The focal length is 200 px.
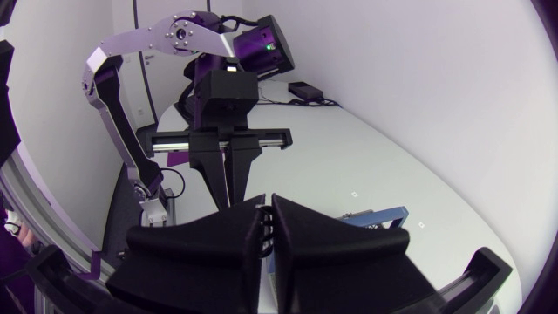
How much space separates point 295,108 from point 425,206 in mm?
797

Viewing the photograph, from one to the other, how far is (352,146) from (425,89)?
1.250 feet

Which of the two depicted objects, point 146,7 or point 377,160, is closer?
point 377,160

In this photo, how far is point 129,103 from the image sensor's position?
2266mm

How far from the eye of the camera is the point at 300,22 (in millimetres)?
1175

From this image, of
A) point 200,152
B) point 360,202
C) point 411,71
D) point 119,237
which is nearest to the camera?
point 200,152

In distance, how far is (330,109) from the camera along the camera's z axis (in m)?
1.039

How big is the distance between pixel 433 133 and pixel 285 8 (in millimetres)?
1348

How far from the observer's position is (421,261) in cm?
32.1

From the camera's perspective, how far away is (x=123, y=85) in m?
2.096

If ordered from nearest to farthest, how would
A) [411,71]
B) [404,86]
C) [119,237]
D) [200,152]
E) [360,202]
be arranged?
[200,152] < [360,202] < [411,71] < [404,86] < [119,237]

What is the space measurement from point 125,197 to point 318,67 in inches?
78.04

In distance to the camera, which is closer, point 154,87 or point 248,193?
point 248,193

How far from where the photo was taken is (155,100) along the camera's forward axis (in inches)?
95.06

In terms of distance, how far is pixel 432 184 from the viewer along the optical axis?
526mm

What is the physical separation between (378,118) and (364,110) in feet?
0.310

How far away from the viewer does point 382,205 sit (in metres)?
0.491

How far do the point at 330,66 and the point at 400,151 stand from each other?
24.97 inches

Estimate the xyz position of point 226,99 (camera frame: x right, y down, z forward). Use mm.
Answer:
(-36, -37, 152)

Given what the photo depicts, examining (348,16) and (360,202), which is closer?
(360,202)

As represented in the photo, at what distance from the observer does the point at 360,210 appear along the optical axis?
486 millimetres

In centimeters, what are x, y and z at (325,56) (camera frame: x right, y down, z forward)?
(32.5, -54.0, 106.2)

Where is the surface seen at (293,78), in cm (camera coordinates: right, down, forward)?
(17.7, -54.6, 149.9)
